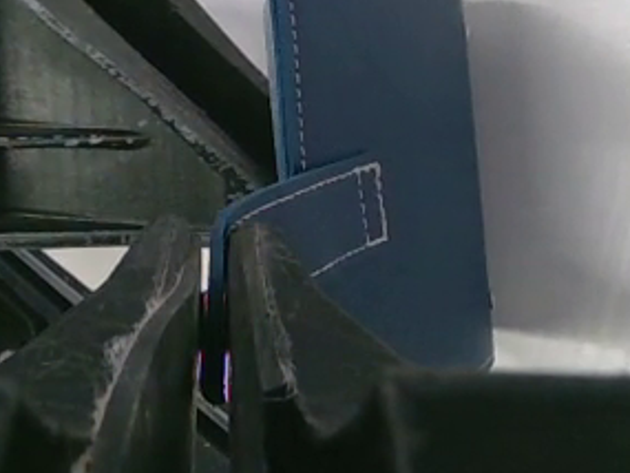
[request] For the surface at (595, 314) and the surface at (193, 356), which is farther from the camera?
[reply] surface at (595, 314)
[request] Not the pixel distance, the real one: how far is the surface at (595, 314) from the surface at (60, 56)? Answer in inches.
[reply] 6.1
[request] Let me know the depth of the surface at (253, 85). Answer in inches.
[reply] 8.7
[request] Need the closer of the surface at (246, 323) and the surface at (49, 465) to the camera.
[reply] surface at (49, 465)
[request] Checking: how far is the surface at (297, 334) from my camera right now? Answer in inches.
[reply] 3.7
